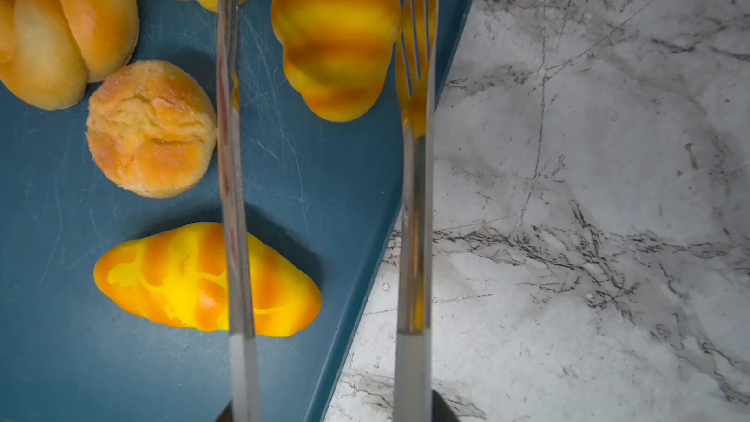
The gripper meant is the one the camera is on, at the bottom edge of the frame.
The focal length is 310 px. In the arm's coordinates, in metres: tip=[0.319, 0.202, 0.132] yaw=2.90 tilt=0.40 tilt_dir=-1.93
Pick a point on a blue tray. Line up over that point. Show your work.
Blue tray: at (33, 369)
Spot straight below the gripper: (326, 304)
Offset right in the picture ~ -0.196 m
Offset up in the picture ~ -0.043 m
Picture right, in the arm's axes = (cos(yaw), sin(yaw)) = (cos(2.90), sin(2.90)) = (-0.971, 0.239)
Picture up, in the arm's axes = (-sin(yaw), cos(yaw)) = (-0.239, -0.971)
Move = offset right * picture right + offset up * picture up = -0.196 * (-0.971, 0.239) + (-0.043) * (-0.239, -0.971) = (0.201, -0.005) m
New position = tip + move = (0.319, 0.202) + (0.201, -0.005) = (0.520, 0.197) m
Length of the move = sqrt(0.201**2 + (-0.005)**2) = 0.201 m
Lined up before moving (within 0.02 m)? 0.201 >= 0.02, so no
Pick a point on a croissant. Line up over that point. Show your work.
Croissant: at (160, 274)
Spot straight below the gripper: (326, 304)
Offset right in the picture ~ -0.089 m
Offset up in the picture ~ 0.026 m
Picture right, in the arm's axes = (cos(yaw), sin(yaw)) = (cos(2.90), sin(2.90)) = (-0.971, 0.239)
Picture up, in the arm's axes = (-sin(yaw), cos(yaw)) = (-0.239, -0.971)
Move = offset right * picture right + offset up * picture up = -0.089 * (-0.971, 0.239) + 0.026 * (-0.239, -0.971) = (0.080, -0.047) m
New position = tip + move = (0.319, 0.202) + (0.080, -0.047) = (0.399, 0.155) m
Length of the move = sqrt(0.080**2 + (-0.047)**2) = 0.093 m
Lined up before moving (within 0.02 m)? 0.093 >= 0.02, so no
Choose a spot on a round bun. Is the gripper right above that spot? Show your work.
Round bun: at (151, 114)
Spot straight below the gripper: (326, 304)
Offset right in the picture ~ -0.090 m
Offset up in the picture ~ 0.102 m
Picture right, in the arm's axes = (cos(yaw), sin(yaw)) = (cos(2.90), sin(2.90)) = (-0.971, 0.239)
Picture up, in the arm's axes = (-sin(yaw), cos(yaw)) = (-0.239, -0.971)
Move = offset right * picture right + offset up * picture up = -0.090 * (-0.971, 0.239) + 0.102 * (-0.239, -0.971) = (0.063, -0.121) m
New position = tip + move = (0.319, 0.202) + (0.063, -0.121) = (0.382, 0.081) m
Length of the move = sqrt(0.063**2 + (-0.121)**2) = 0.136 m
Lined up (within 0.02 m)? 0.136 >= 0.02, so no
